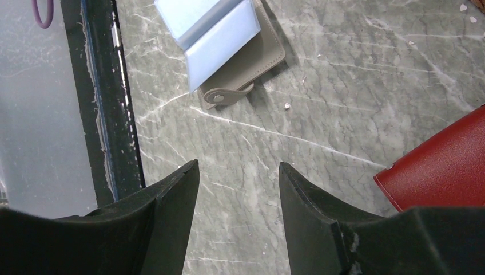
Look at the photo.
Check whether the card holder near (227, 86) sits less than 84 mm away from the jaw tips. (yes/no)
No
